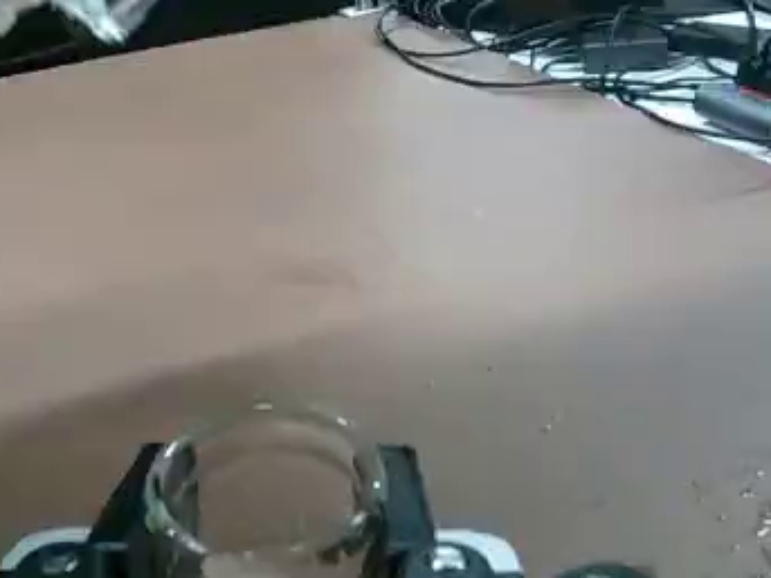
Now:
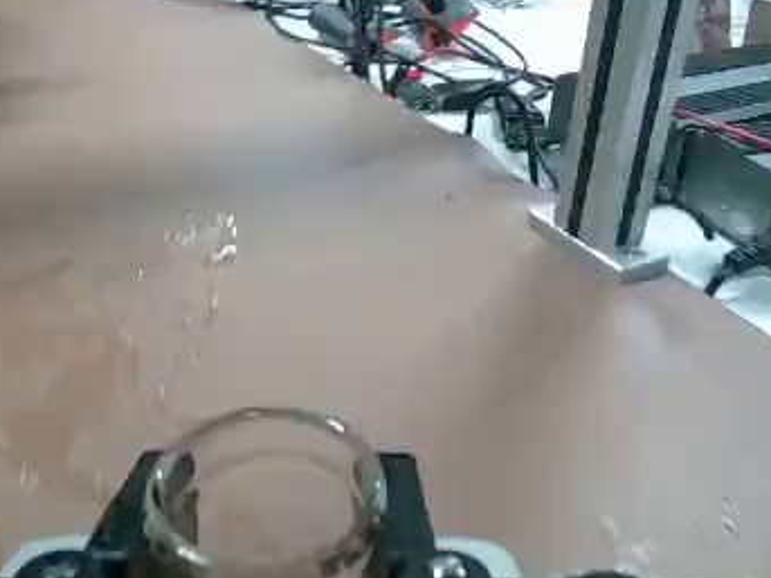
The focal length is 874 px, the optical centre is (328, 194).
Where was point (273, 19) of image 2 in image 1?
[639, 105]
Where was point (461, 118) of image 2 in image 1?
out of view
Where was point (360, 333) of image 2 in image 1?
out of view
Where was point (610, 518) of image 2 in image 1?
out of view
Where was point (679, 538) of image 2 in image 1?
out of view
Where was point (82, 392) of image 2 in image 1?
out of view
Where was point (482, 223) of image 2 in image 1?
out of view
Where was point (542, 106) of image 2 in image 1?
out of view
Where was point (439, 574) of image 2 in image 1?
on the gripper
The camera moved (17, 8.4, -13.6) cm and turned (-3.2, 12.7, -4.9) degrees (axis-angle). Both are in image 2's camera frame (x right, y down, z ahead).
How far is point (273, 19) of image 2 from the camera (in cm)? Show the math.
Match in image 1: (639, 105)
Lens distortion: small
With the camera's turn undone = (639, 105) rotated by (3.2, -12.7, 4.9) degrees = (443, 79)
Disparity in x = 443 - 273 = 170 px
Pixels from centre = 443 - 328 = 115 px
Depth = (focal length * move right - pixels from centre * move ahead) / disparity = (874 * 17 - 115 * (-13.6)) / 170 = (14858 - (-1564)) / 170 = 16422 / 170 = 96.6 cm
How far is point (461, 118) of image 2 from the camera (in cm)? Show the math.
Match in image 1: out of view, so can't triangulate
Depth by eye: about 71.5 cm
